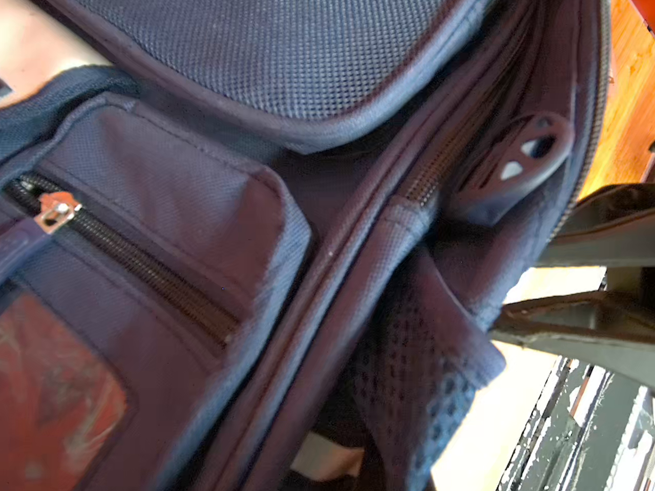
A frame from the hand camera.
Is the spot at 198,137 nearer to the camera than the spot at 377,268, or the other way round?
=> the spot at 377,268
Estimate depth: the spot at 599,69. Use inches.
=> 2.9 inches
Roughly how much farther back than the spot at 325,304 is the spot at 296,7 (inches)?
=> 0.9 inches
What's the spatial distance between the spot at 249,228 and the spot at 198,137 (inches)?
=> 1.5 inches
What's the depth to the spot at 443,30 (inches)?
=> 3.7 inches
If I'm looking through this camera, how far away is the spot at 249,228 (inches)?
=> 4.1 inches
